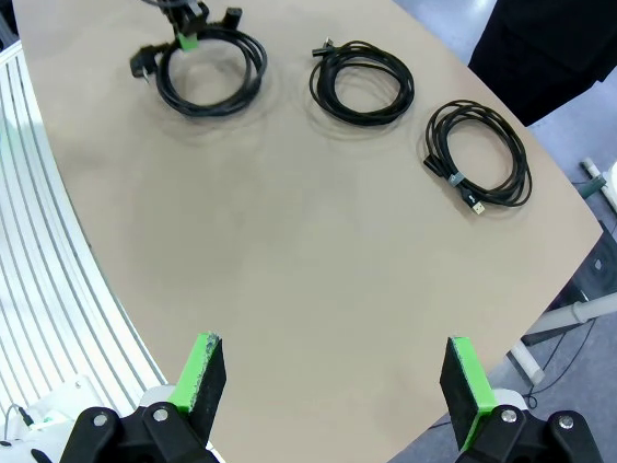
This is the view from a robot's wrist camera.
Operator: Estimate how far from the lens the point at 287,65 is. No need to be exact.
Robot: approximately 0.53 m
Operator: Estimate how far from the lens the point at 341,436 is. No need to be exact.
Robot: approximately 0.38 m
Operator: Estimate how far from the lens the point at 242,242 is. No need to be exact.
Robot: approximately 0.44 m
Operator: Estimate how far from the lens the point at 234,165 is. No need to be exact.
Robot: approximately 0.47 m
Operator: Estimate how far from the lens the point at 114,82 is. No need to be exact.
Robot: approximately 0.50 m
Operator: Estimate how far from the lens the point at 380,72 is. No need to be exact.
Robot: approximately 0.54 m
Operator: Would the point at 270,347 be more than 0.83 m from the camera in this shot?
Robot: no
